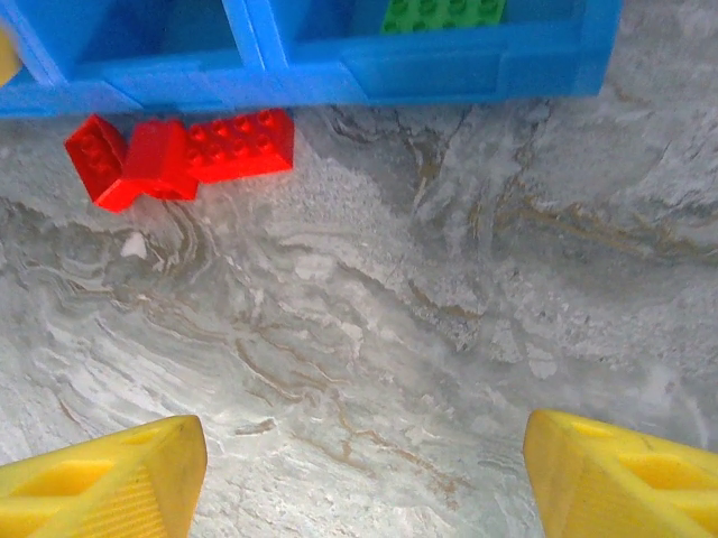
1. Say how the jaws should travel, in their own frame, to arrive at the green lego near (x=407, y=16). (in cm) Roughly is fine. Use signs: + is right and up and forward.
(3, 10, 20)
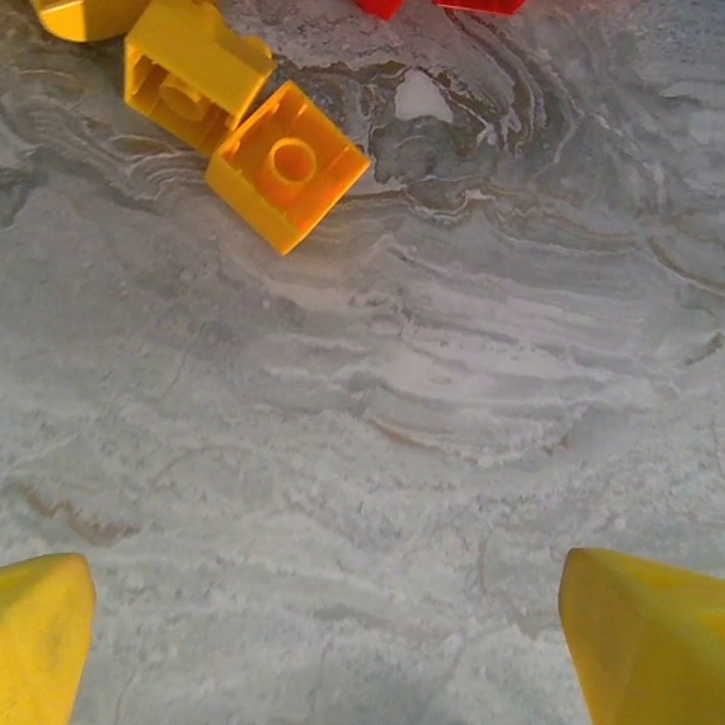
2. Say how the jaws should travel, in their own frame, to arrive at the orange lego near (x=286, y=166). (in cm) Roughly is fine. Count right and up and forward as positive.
(-1, 5, 10)
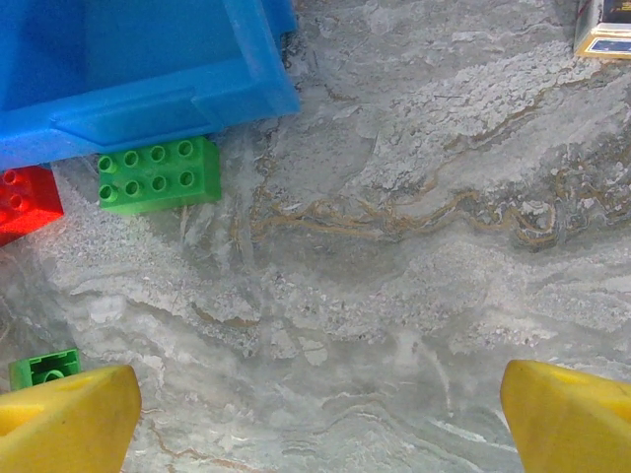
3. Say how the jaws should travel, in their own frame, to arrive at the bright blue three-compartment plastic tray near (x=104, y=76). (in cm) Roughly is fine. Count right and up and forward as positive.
(-13, 6, 19)
